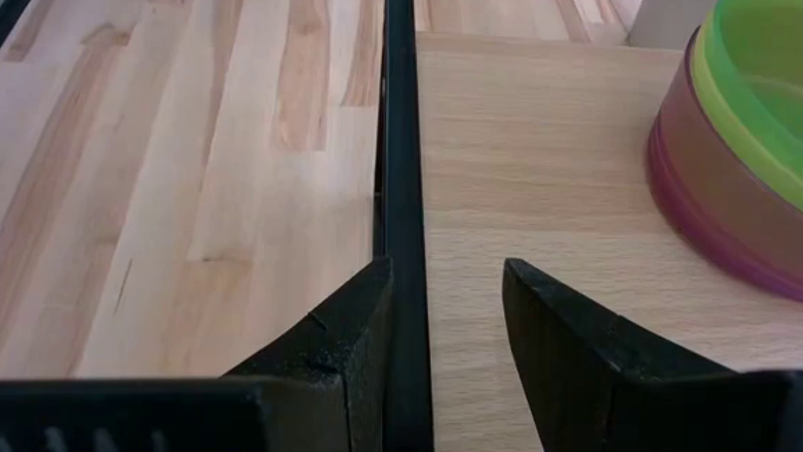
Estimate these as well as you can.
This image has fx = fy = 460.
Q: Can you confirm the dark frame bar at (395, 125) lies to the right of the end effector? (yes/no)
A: no
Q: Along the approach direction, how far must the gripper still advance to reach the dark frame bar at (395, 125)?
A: The dark frame bar at (395, 125): 0.047 m.
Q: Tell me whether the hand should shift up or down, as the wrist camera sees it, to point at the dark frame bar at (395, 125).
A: That's a move up.
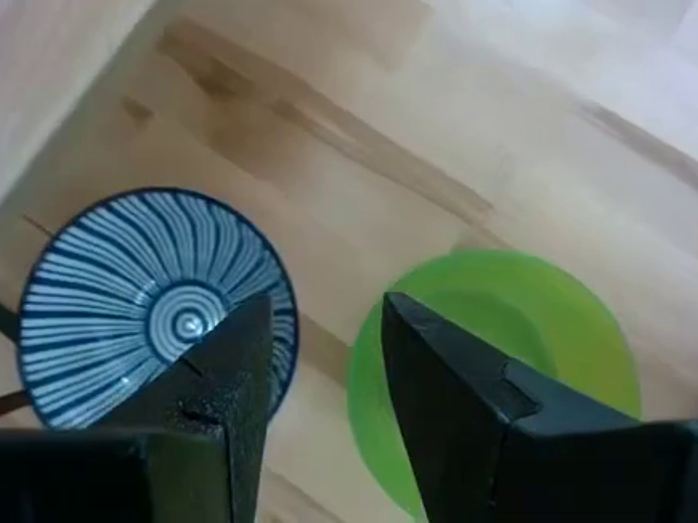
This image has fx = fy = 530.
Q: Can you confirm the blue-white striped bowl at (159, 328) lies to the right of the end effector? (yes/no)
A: no
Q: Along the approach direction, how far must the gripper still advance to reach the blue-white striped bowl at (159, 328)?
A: The blue-white striped bowl at (159, 328): 0.134 m.
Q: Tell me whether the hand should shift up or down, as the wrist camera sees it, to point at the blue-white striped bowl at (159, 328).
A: That's a move down.
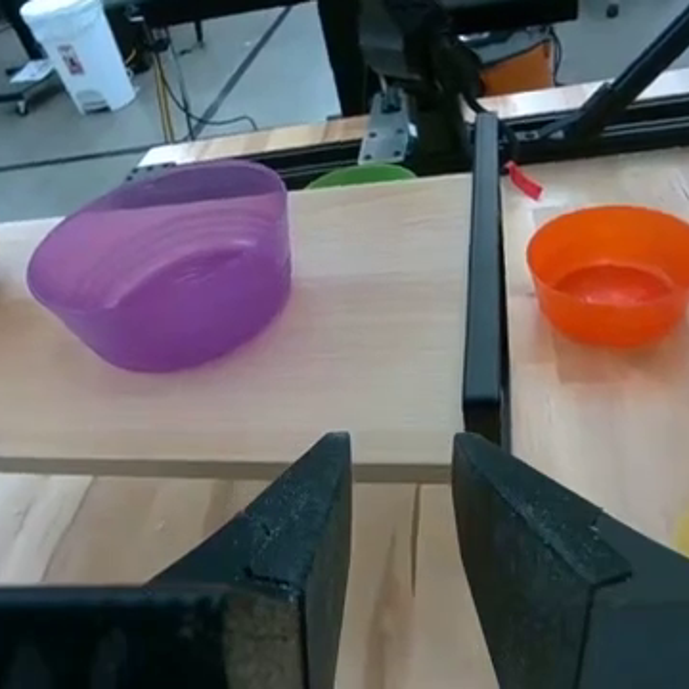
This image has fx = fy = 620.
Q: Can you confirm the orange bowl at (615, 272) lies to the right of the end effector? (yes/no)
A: yes
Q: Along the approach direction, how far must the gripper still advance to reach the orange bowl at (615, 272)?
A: The orange bowl at (615, 272): 0.367 m.
